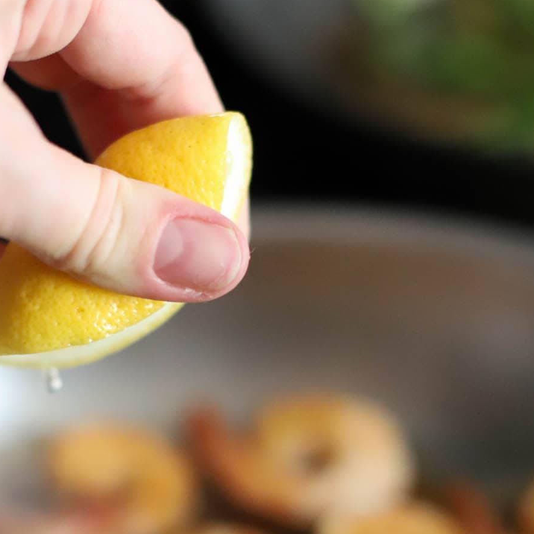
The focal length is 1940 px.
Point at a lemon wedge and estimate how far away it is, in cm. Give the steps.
Pixel: (98, 313)
Edges: (3, 362), (241, 118)
Apparent size = √((241 - 3)² + (362 - 118)²) = 341 px
Physical size ≈ 7.0 cm
Depth = focal length · physical size / apparent size = 1940 · 7.0 / 341 = 39.8 cm
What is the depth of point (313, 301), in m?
0.613
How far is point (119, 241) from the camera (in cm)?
37.2
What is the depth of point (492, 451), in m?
0.590
